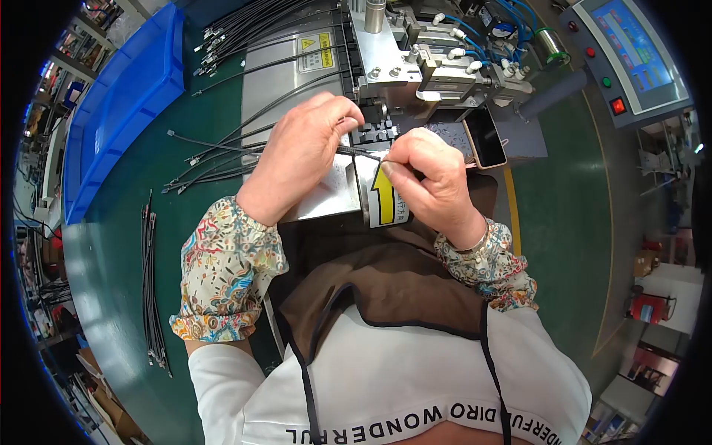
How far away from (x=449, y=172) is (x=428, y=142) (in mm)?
34

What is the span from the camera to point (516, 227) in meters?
1.160

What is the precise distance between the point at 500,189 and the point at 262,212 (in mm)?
1331

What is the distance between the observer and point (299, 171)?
17.6 cm

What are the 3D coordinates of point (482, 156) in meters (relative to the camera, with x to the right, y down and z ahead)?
(0.398, -0.201, 0.662)

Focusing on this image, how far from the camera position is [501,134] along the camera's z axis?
1.356ft

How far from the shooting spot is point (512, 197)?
3.749ft

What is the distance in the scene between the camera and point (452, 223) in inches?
8.19

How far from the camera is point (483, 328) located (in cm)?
17.7

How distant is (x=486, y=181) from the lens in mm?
565

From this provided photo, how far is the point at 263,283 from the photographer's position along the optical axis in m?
0.273

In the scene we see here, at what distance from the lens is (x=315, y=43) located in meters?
0.269

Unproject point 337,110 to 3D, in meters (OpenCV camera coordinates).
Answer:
(-0.022, -0.093, 0.183)

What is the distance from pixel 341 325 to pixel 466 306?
5.07 inches

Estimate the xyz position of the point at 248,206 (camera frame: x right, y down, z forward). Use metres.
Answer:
(-0.097, -0.008, 0.178)
